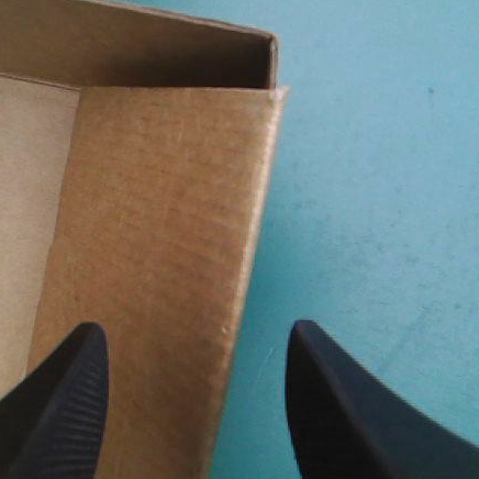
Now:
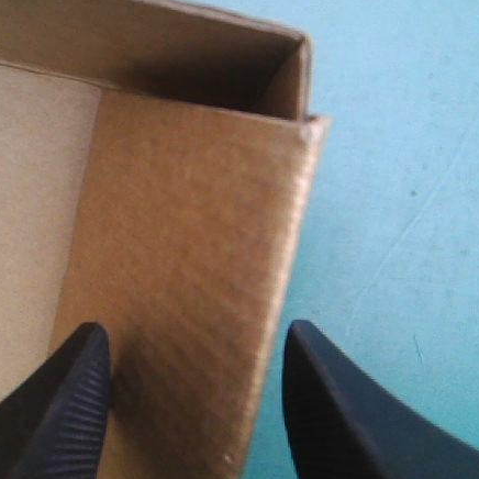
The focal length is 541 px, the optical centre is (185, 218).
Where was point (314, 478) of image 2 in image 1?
on the gripper
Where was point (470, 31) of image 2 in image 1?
hidden
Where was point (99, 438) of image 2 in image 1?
on the gripper
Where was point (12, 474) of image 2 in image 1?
on the gripper
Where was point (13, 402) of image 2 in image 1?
on the gripper
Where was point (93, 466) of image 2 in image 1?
on the gripper
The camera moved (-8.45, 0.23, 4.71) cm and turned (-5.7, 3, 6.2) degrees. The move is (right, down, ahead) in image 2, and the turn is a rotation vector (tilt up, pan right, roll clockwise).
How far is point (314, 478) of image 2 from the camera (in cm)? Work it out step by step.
In image 1: it moves with the camera, so can't triangulate
Estimated depth ≈ 9.7 cm
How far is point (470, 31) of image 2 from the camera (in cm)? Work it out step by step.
In image 1: hidden, so can't triangulate
Estimated depth ≈ 17.7 cm
